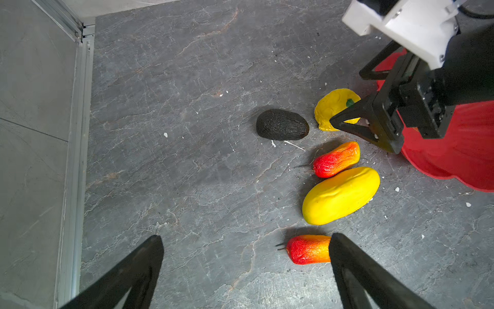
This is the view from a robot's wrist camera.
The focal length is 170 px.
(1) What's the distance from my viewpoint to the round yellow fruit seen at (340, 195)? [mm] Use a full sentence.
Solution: The depth of the round yellow fruit seen at (340, 195) is 255 mm.
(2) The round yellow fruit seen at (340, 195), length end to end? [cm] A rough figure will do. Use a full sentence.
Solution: The span of the round yellow fruit seen at (340, 195) along its longest direction is 12 cm.
